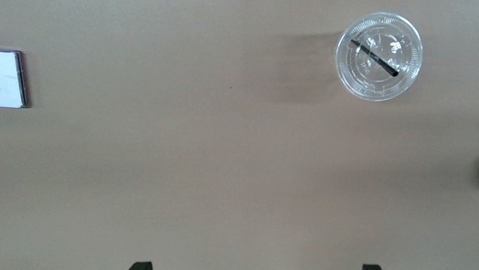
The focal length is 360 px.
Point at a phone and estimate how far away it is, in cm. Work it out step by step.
Location: (6, 78)
Opposite edges: (9, 50), (9, 107)
Apparent size = 107 - 50 = 57 px
True size ≈ 8.6 cm
Depth = focal length · true size / apparent size = 360 · 8.6 / 57 = 54.3 cm
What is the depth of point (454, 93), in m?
0.556
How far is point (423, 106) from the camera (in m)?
0.562
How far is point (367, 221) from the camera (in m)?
0.625
